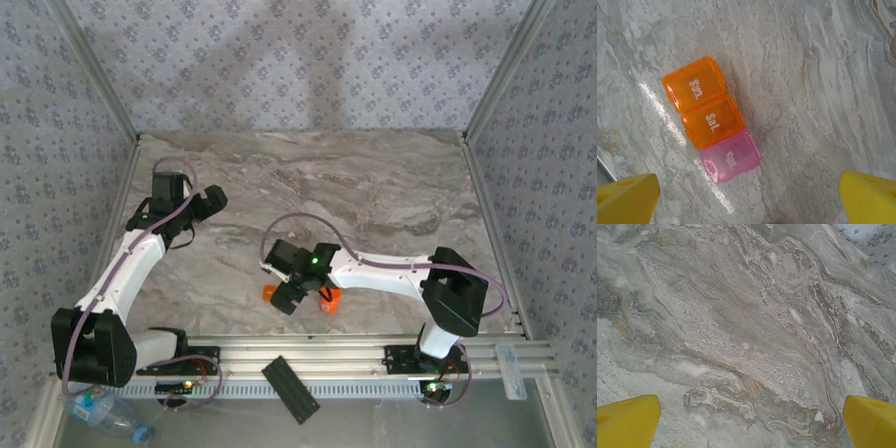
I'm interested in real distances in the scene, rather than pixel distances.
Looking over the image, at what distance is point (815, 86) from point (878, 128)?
0.068m

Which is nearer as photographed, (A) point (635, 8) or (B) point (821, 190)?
(A) point (635, 8)

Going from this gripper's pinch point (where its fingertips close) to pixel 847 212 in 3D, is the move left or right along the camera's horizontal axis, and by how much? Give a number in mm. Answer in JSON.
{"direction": "right", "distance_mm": 48}

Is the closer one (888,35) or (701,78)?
(701,78)

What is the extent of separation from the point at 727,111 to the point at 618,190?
0.245 feet

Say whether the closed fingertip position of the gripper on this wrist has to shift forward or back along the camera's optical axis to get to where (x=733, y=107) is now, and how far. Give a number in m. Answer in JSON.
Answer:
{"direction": "forward", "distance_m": 0.035}

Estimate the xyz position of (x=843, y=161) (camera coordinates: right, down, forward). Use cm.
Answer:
(8.5, 4.3, 15.9)

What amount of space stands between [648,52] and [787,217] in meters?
0.183

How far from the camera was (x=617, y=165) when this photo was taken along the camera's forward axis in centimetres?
15.0

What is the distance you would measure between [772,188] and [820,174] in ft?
0.144

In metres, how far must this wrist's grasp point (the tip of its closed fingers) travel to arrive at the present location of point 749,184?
0.070

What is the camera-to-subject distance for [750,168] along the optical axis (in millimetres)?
133

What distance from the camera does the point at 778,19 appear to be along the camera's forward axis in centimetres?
14.6

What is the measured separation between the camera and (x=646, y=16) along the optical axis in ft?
0.462

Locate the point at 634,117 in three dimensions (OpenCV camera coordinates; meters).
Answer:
(-0.092, 0.005, 0.148)

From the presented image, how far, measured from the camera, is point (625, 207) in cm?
7.0

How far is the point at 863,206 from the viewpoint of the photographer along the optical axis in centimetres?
7.6

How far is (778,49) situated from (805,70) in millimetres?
28

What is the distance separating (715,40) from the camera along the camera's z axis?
14.5 cm

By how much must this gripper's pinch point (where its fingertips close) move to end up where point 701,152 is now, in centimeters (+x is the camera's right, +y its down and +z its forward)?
(-3.4, -0.6, 3.9)

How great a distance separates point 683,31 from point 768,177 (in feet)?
0.455

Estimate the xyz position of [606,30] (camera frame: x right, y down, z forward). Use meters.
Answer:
(-0.110, -0.063, 0.141)

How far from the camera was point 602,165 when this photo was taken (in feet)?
0.492

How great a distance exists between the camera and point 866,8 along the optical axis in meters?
0.148

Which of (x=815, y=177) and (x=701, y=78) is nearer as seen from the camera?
(x=701, y=78)
